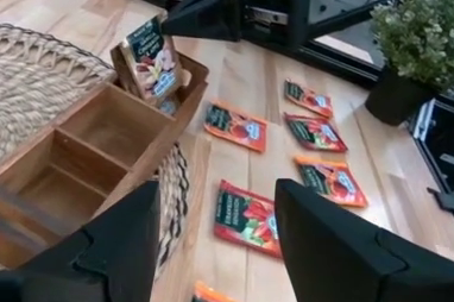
To drag the tray at column 94, row 153 away from the centre of the photo, which way should it be pulled, right or left? left
To keep clear of the red strawberry sachet at column 245, row 211, should the operator jog the gripper to the right or left, as seen in the camera image? left
Which side edge, right or left, could the tray at column 94, row 153 reach only after the longer sideways trip? right
